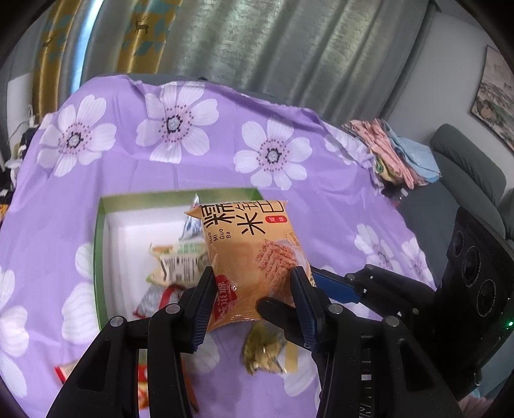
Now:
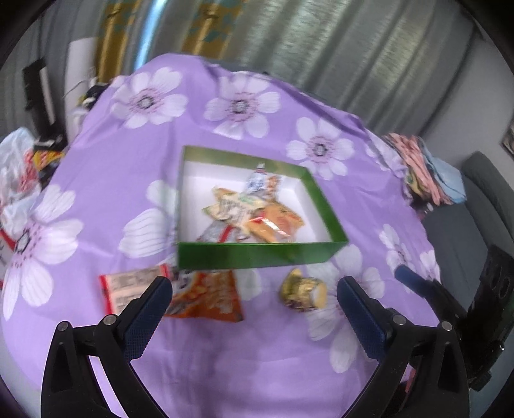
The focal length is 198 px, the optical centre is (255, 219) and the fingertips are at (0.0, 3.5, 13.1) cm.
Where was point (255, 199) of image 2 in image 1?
[197, 243]
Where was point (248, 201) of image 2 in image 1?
[191, 249]
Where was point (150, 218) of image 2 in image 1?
[83, 295]
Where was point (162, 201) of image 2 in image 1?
[91, 271]
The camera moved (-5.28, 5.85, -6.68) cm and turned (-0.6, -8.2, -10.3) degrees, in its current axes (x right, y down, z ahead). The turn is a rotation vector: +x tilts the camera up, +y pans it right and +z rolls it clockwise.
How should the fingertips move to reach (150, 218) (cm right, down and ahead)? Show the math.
Match in image 1: (83, 295)
Lens distortion: too large to triangulate
Depth by eye ≈ 26.9 cm
Right of the camera ≈ -15.8 cm
Down from the camera ≈ -0.3 cm
Offset = (right, down, depth) - fingertips = (-15.8, -0.3, 26.9) - (0.0, 3.5, 13.1) = (-15.8, -3.8, 13.8) cm
Between the fingers? no
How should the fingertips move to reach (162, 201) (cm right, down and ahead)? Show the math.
Match in image 1: (91, 271)
Lens distortion: too large to triangulate
Depth by eye ≈ 29.7 cm
Right of the camera ≈ -15.0 cm
Down from the camera ≈ -3.1 cm
Offset = (right, down, depth) - fingertips = (-15.0, -3.1, 29.7) - (0.0, 3.5, 13.1) = (-15.0, -6.6, 16.6) cm
Between the fingers? no
